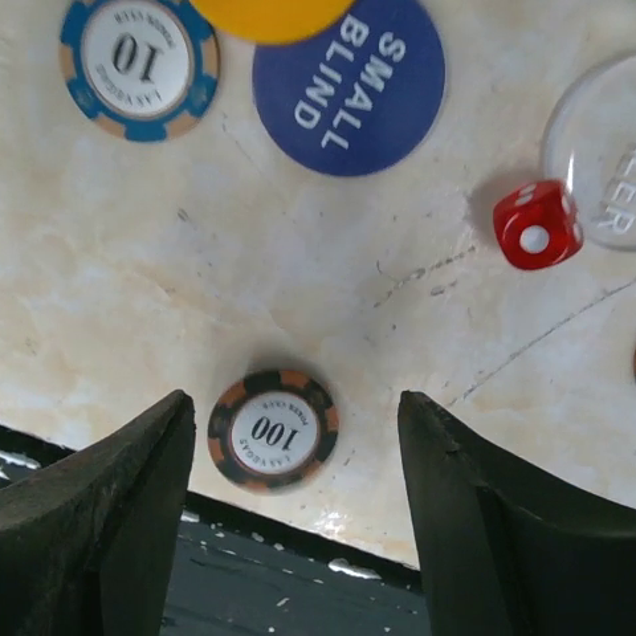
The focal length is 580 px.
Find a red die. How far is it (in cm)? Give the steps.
Location: (538, 228)
Opposite edges: (524, 187), (550, 265)
Size in pixels = sqrt((550 - 524)^2 + (265 - 187)^2) = 82 px
Actual size: about 2.1 cm
Distance = focal length * actual size / size in pixels = 580 * 2.1 / 82 = 14.9 cm
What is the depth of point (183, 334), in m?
0.170
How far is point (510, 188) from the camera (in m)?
0.154
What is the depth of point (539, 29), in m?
0.140
